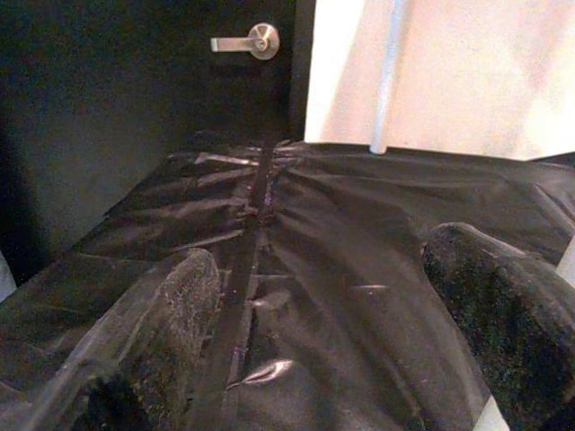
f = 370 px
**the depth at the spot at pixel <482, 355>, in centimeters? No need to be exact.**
Approximately 8cm.

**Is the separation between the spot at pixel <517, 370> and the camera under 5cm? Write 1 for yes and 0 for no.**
0

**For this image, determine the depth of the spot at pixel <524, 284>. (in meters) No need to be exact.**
Maybe 0.07m.

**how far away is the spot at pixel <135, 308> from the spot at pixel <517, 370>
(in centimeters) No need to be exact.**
Around 7cm.

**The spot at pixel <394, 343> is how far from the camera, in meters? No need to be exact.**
0.23m from the camera.

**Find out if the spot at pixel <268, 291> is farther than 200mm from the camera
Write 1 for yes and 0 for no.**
1

